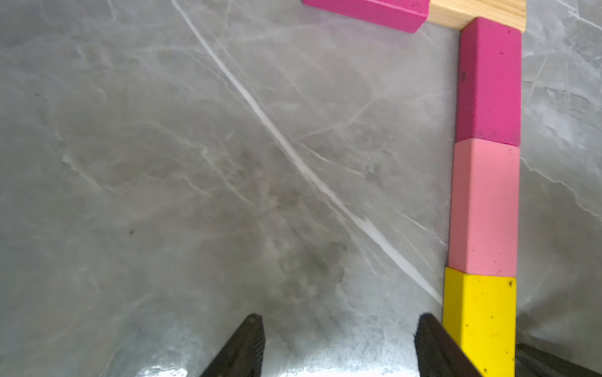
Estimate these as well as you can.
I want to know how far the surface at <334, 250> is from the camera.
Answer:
approx. 130 mm
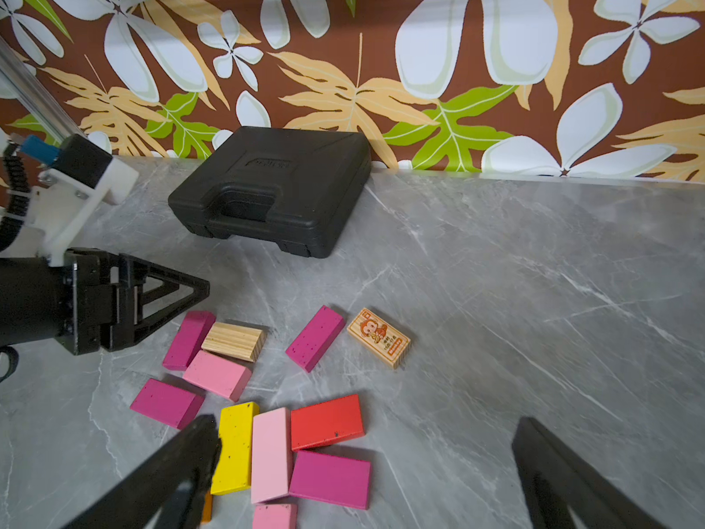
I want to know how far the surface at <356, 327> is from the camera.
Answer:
approx. 301 mm
